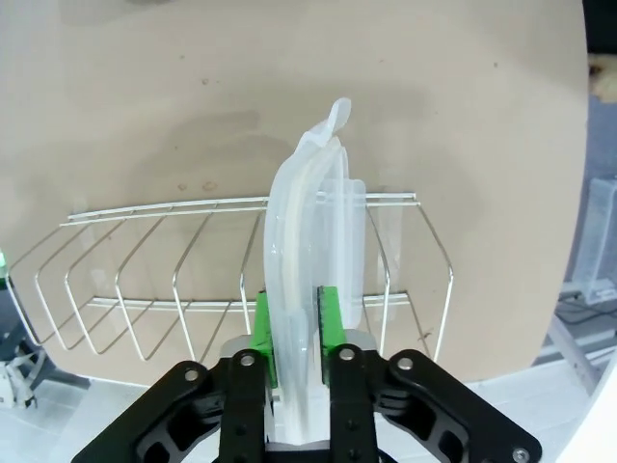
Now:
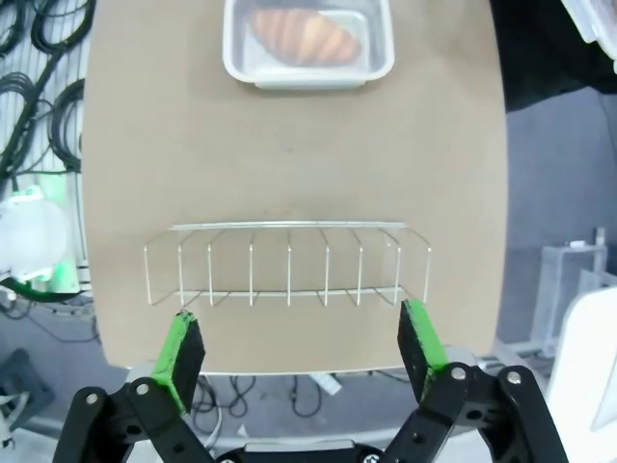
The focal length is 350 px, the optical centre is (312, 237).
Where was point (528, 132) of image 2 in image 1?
hidden
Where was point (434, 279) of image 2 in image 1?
[460, 282]
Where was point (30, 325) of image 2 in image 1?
hidden
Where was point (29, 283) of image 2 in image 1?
out of view
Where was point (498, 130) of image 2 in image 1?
[571, 34]
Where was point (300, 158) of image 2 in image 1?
[220, 93]
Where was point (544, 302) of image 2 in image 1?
[590, 240]
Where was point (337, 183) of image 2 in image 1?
[287, 129]
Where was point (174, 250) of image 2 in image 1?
[79, 248]
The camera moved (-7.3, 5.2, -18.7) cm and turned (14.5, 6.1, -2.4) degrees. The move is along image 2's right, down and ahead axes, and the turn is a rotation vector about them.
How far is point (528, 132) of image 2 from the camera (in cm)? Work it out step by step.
In image 1: hidden, so can't triangulate
Estimated depth ~ 128.9 cm
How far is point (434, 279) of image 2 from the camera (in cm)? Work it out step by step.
In image 1: (460, 282)
Lens distortion: too large to triangulate
Estimated depth ~ 44.4 cm
